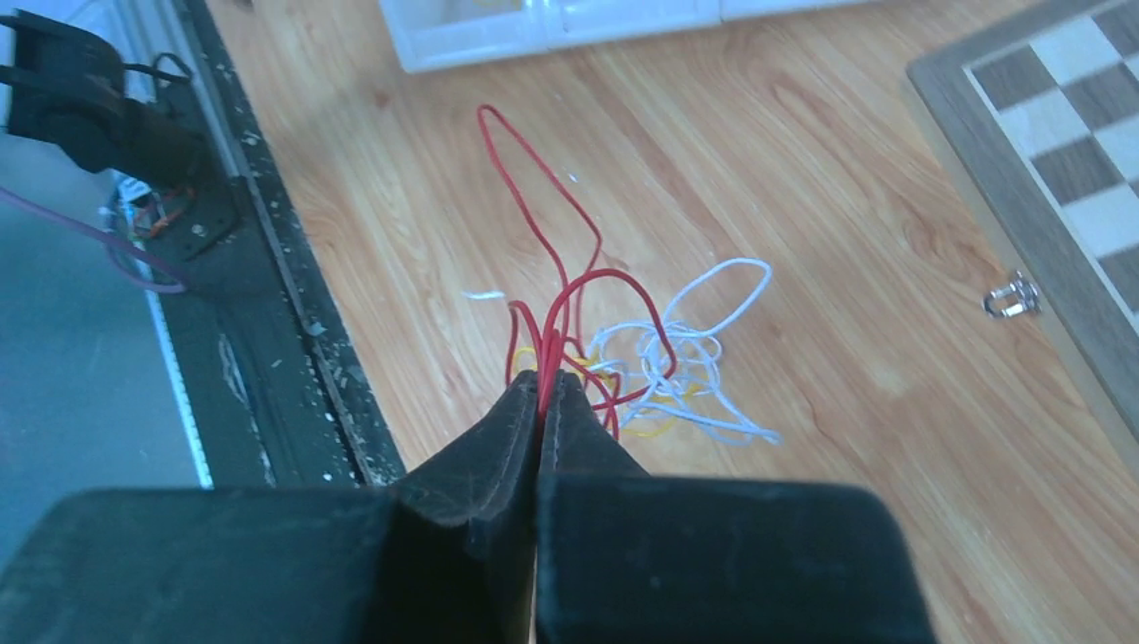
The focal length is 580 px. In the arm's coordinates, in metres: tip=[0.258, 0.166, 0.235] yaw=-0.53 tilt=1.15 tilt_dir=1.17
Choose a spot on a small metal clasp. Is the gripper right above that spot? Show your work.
Small metal clasp: at (1018, 291)
Where the gripper would land: (657, 436)
Error right in the image ≈ 0.197 m
Error up in the image ≈ 0.070 m
Image right, in the arm's axes = (cos(yaw), sin(yaw)) = (cos(-0.53), sin(-0.53)) = (0.863, -0.506)
Image up, in the arm's axes = (-sin(yaw), cos(yaw)) = (0.506, 0.863)
Move = error right · image right + error up · image up = 0.197 · (0.863, -0.506) + 0.070 · (0.506, 0.863) = (0.205, -0.039) m
Target = tip + move = (0.258, 0.166) + (0.205, -0.039) = (0.463, 0.127) m
Distance to move = √(0.205² + (-0.039)²) = 0.209 m
Lined up (within 0.02 m)? 0.209 ≥ 0.02, so no
